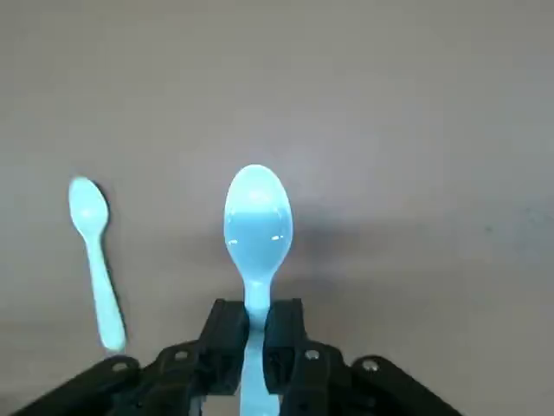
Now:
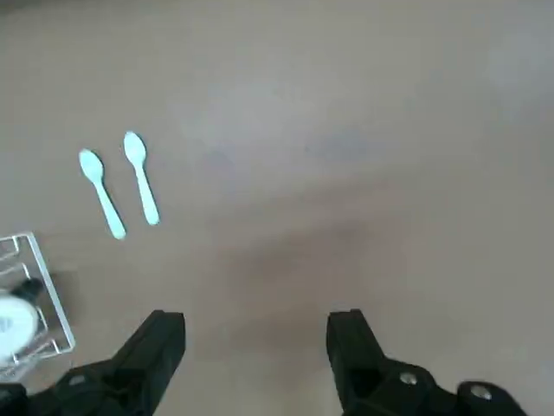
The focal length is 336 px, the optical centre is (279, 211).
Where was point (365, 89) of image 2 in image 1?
out of view
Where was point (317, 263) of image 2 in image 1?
out of view
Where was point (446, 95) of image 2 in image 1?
out of view
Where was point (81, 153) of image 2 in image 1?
[72, 181]
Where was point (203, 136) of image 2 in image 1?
[299, 180]
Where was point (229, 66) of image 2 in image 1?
[368, 62]
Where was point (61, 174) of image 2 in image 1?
[30, 213]
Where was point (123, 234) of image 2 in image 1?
[117, 339]
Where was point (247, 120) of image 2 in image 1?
[384, 163]
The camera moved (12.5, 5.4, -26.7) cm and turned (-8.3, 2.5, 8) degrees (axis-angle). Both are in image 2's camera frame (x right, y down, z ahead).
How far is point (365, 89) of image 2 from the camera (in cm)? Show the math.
Same point in image 1: out of view, so can't triangulate
Depth ≈ 55.6 cm
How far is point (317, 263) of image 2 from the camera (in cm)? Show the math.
Same point in image 1: out of view, so can't triangulate
Depth ≈ 60.6 cm
